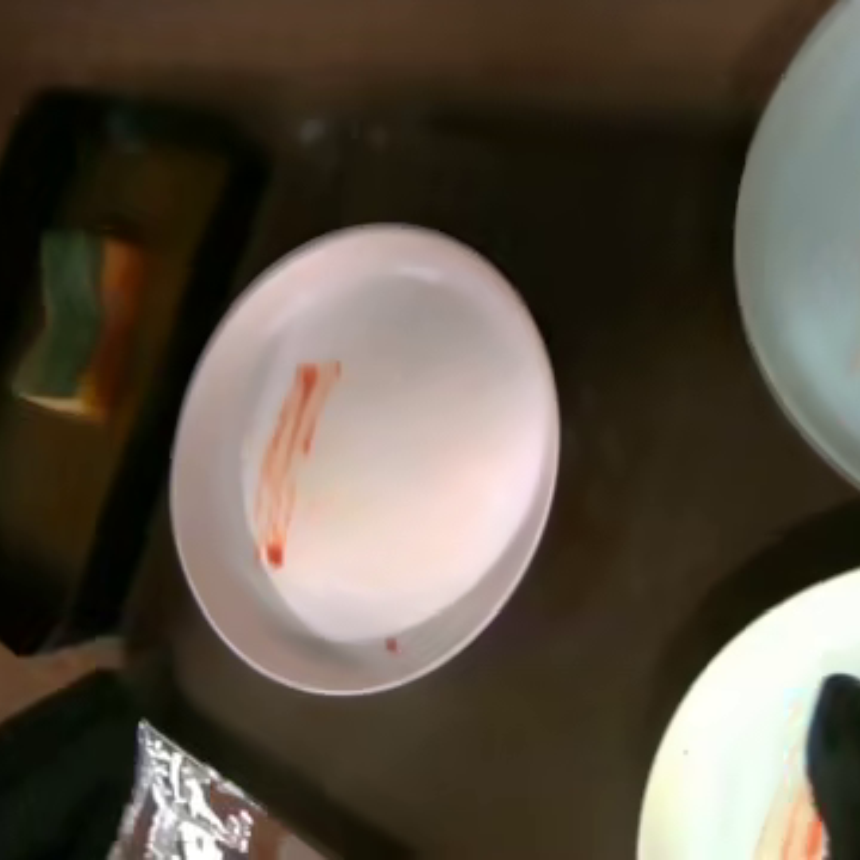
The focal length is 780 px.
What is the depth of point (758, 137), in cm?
24.8
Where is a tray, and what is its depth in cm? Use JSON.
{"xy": [17, 488], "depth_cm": 44.2}
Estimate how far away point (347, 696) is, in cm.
31.5
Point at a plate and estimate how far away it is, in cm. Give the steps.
Position in the image: (364, 476)
Edge pixels: (313, 691), (418, 230)
Span in pixels = √((418 − 313)² + (691 − 230)²) = 473 px
True span ≈ 19.0 cm
Depth = focal length × true span ÷ span in pixels = 780 × 19.0 ÷ 473 = 31.3 cm
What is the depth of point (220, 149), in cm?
40.5
